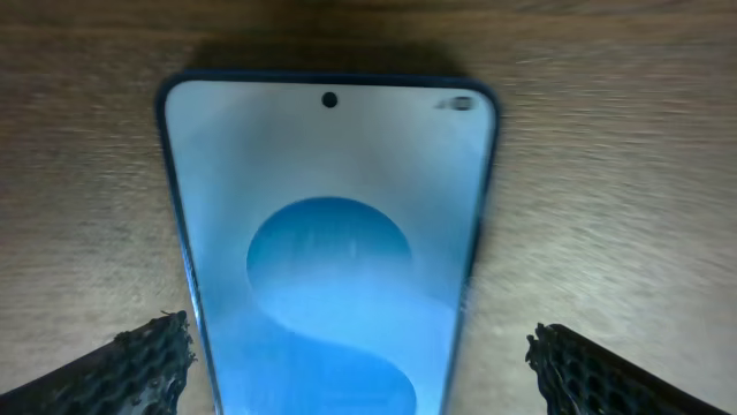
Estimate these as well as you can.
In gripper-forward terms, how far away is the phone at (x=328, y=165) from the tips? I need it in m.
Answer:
0.014 m
